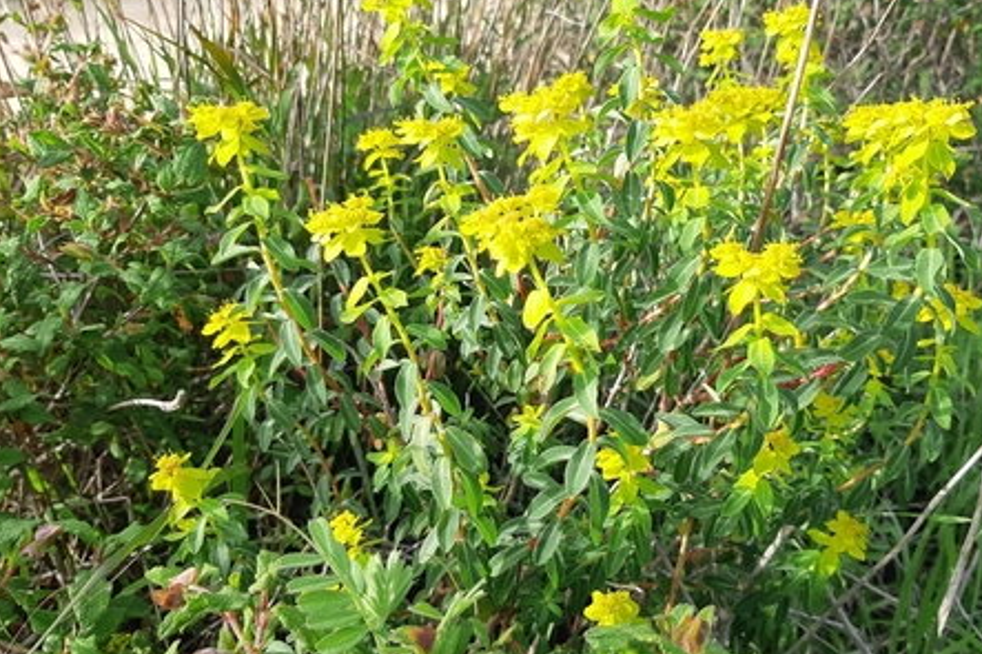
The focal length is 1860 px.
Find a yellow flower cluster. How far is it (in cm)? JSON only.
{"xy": [714, 125], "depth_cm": 156.5}
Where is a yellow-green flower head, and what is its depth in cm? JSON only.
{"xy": [907, 136], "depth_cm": 151.8}
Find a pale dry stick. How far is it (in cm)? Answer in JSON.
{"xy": [805, 41], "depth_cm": 150.7}
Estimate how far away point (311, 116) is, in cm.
218.1
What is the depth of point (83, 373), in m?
1.897
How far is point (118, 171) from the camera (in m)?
1.906
